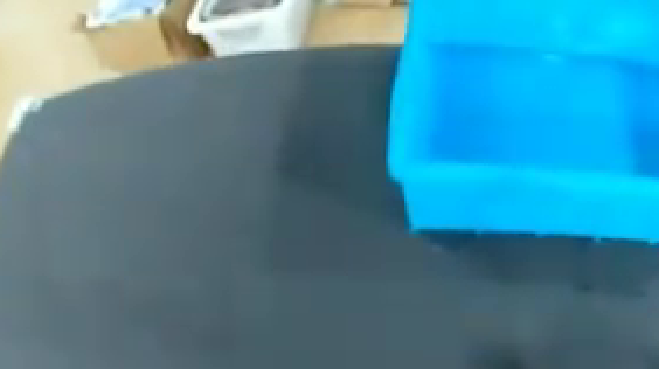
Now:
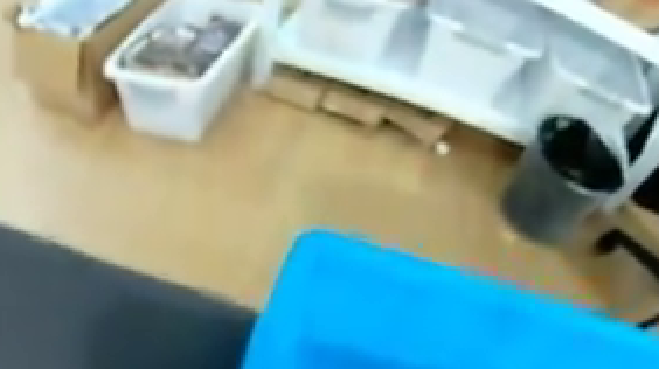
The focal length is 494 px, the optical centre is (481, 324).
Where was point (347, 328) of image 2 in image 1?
[464, 27]
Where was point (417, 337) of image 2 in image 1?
[507, 22]
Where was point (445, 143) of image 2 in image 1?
hidden
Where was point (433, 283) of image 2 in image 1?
out of view
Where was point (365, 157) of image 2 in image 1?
hidden
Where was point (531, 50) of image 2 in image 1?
out of view
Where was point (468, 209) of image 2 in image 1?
hidden
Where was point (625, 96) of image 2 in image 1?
out of view
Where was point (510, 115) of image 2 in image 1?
out of view
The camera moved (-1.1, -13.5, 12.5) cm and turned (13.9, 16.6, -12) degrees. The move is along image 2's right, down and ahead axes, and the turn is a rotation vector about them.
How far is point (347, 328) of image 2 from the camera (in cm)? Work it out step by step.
Same point in image 1: (464, 27)
Lens distortion: too large to triangulate
Estimated depth ~ 19.5 cm
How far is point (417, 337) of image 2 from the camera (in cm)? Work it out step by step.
Same point in image 1: (507, 22)
Lens distortion: too large to triangulate
Estimated depth ~ 20.0 cm
